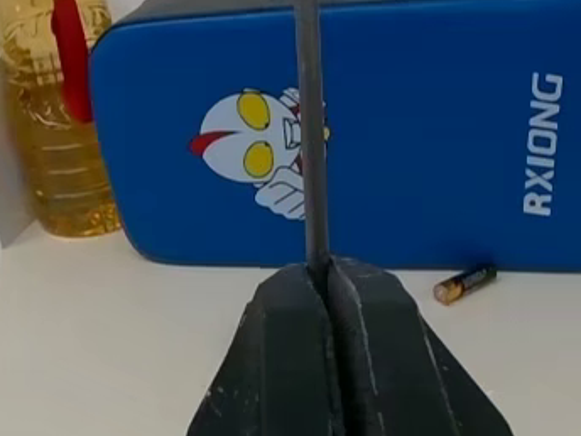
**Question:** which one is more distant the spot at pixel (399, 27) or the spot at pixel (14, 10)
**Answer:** The spot at pixel (14, 10).

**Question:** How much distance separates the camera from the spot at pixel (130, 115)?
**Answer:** 45.2 centimeters.

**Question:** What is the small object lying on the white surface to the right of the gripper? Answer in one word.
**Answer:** Battery

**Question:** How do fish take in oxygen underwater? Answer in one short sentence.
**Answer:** Most fish take in oxygen from the water through their gills.

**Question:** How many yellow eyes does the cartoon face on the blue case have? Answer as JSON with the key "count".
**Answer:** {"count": 2}

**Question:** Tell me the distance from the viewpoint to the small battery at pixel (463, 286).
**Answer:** 44.8 centimeters.

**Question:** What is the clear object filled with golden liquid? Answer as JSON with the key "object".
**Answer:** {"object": "bottle"}

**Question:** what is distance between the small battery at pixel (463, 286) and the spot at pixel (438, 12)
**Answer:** 17.6 centimeters.

